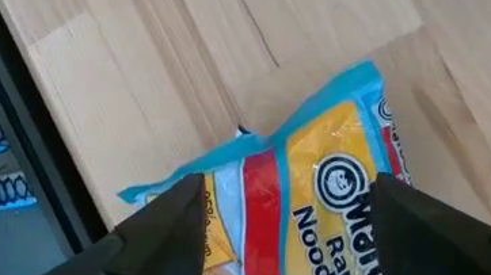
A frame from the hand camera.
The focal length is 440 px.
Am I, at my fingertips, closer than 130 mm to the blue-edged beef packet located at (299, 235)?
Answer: Yes.
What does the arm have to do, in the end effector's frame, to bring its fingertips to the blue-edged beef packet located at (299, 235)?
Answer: 6 mm to the right, 46 mm down, 48 mm forward.
